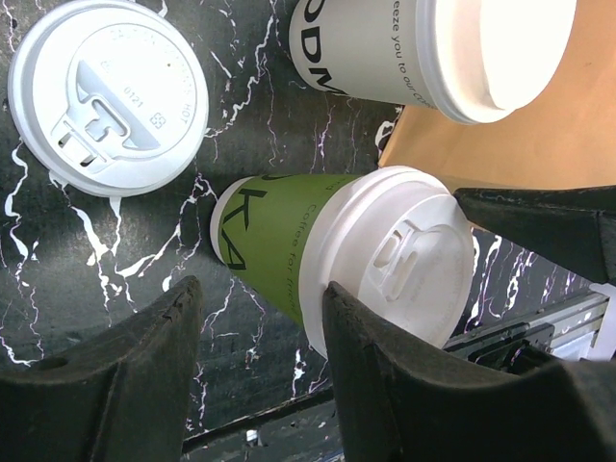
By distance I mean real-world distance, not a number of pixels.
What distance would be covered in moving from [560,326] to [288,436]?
0.497 meters

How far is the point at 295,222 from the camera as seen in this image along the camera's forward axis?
171 millimetres

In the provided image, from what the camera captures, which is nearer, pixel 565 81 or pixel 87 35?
pixel 87 35

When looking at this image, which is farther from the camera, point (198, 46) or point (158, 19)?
point (198, 46)

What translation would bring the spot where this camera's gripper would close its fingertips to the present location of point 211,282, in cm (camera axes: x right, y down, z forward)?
(-4.3, 1.3, 10.4)

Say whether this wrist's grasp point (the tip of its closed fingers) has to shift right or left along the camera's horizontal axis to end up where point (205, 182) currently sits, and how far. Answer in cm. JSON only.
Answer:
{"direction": "left", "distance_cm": 4.1}

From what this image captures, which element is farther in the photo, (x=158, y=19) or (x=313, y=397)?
(x=313, y=397)

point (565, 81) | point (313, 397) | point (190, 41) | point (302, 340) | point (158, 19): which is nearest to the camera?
point (158, 19)

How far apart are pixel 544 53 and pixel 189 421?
0.283 metres

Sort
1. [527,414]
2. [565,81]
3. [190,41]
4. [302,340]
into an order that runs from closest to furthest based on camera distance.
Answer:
[527,414] → [190,41] → [565,81] → [302,340]

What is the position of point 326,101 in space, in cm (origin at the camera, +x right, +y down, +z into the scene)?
(1.1, -8.4, 27.2)

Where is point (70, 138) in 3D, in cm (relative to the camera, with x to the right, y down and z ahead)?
(-10.1, -4.0, 16.8)

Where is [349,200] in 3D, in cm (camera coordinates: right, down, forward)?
(1.5, -1.1, 15.5)

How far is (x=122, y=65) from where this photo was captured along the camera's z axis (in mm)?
177

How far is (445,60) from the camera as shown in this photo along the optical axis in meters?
0.161

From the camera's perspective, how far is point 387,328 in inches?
3.86

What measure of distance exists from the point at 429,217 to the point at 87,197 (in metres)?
0.158

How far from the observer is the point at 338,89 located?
23.9 cm

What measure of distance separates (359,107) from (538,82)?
0.120 metres

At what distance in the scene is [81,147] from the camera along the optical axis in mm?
171

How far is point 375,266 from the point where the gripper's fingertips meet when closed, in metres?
0.043

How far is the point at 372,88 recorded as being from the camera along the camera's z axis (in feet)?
0.691

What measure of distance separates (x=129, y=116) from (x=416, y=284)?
0.147 m

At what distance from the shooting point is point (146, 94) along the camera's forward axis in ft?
0.610

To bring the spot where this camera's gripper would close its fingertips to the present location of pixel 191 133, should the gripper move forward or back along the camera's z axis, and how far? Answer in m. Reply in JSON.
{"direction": "forward", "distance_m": 0.054}

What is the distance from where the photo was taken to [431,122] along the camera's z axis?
296 millimetres

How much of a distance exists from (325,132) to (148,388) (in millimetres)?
225
